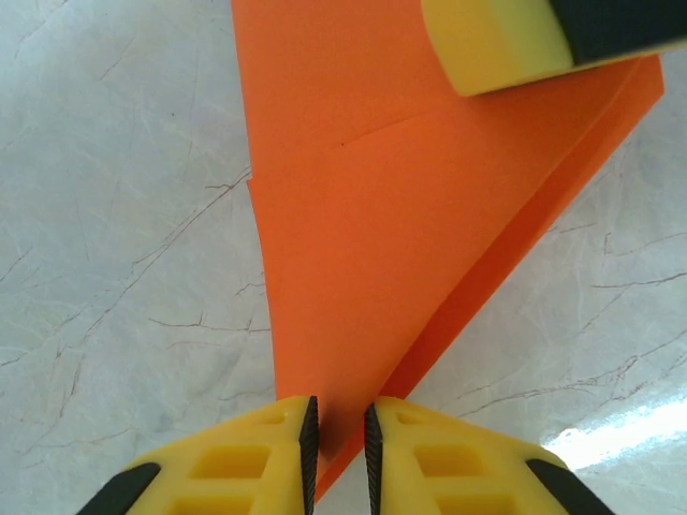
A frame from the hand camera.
The distance from the camera to the spot at (106, 273) is 5 inches.
From the spot at (480, 284) to the spot at (132, 142) it is 4 inches.
Measured in 3D, the distance from the spot at (310, 138) to the spot at (131, 274) is 3 inches.
The photo places the spot at (233, 263) at a depth of 5 inches.
The spot at (233, 263) and the spot at (653, 207) are 4 inches apart.
The depth of the spot at (310, 138) is 4 inches.
